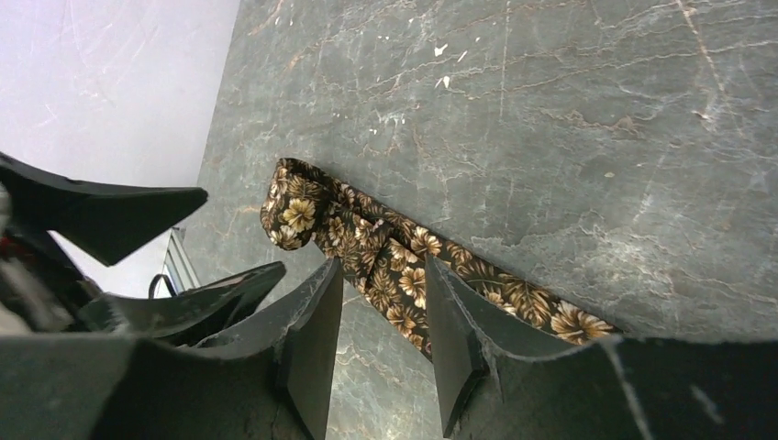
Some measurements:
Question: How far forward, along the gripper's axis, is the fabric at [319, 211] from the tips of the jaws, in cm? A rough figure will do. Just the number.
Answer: 12

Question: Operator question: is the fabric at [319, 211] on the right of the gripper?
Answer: No

